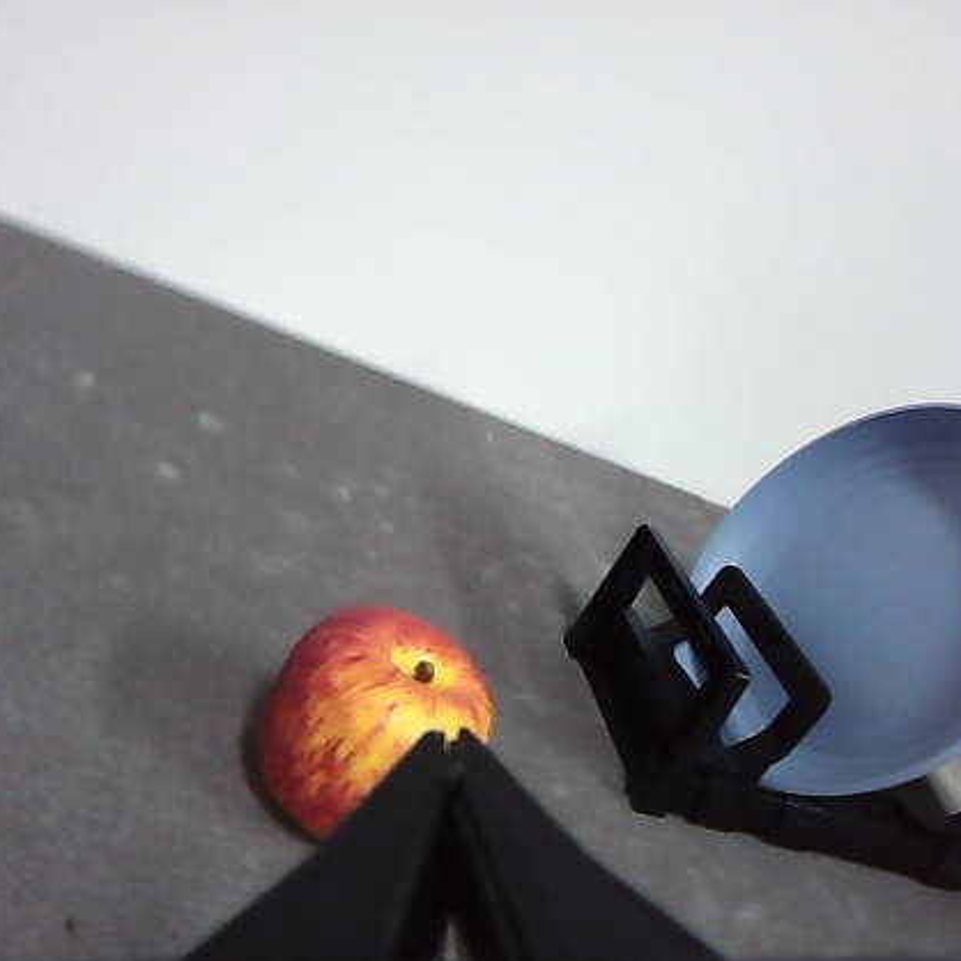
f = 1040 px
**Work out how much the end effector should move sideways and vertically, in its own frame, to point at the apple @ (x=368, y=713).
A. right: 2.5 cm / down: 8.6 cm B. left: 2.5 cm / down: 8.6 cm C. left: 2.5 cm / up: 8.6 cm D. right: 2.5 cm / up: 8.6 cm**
B.

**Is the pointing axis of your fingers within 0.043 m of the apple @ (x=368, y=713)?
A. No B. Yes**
A.

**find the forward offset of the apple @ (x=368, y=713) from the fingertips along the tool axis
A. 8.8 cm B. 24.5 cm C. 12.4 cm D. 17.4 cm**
D.

